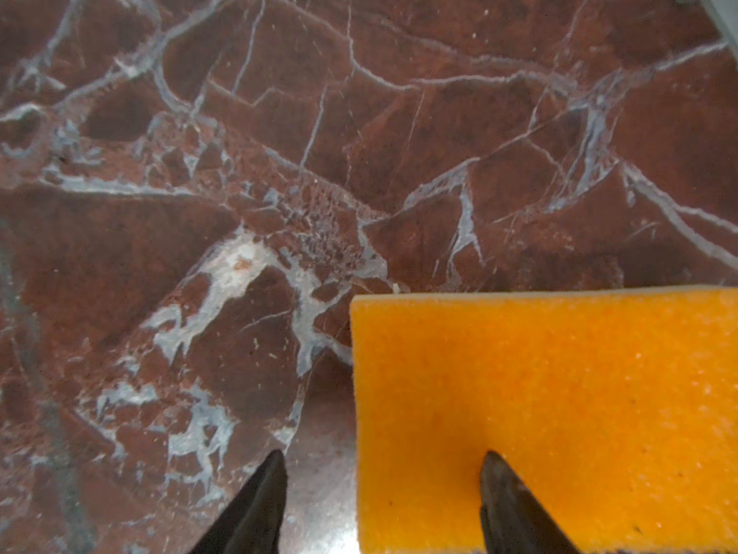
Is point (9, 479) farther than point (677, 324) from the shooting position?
Yes

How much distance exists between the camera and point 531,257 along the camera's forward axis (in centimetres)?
11.0

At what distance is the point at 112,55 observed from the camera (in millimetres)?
116

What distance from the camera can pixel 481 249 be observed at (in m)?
0.11

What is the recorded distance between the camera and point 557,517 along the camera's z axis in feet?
0.30

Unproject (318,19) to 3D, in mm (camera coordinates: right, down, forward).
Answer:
(-17, -81, 112)

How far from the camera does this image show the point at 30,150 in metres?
0.12

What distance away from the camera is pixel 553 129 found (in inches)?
4.29

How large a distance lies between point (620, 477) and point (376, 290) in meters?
0.09

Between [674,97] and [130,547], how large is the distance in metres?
0.24

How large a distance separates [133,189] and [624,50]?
17.2 centimetres

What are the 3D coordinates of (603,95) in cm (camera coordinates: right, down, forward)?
(7.8, -5.7, 10.8)

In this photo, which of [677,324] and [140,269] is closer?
[677,324]

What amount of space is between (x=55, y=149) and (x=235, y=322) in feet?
0.28

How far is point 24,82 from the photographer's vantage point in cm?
11.8

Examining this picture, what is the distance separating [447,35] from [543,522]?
0.429ft

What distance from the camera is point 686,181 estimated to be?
0.351 feet

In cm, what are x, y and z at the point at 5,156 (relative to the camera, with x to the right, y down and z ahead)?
(-12.7, -4.0, 11.9)

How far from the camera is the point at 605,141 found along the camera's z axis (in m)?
0.11

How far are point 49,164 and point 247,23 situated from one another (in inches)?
3.26
